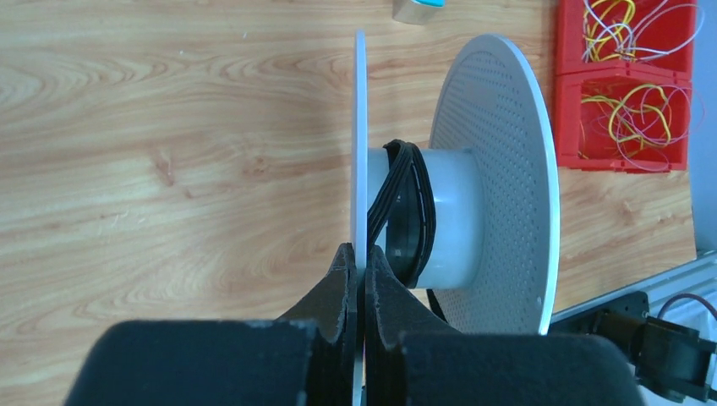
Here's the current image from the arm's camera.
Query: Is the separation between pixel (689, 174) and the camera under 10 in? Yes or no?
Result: No
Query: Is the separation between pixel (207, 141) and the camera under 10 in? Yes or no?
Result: No
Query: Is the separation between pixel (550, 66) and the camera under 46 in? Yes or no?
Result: Yes
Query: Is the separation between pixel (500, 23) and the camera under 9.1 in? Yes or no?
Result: No
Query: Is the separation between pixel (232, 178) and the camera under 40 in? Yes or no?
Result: Yes
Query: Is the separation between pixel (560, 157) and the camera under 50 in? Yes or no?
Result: Yes
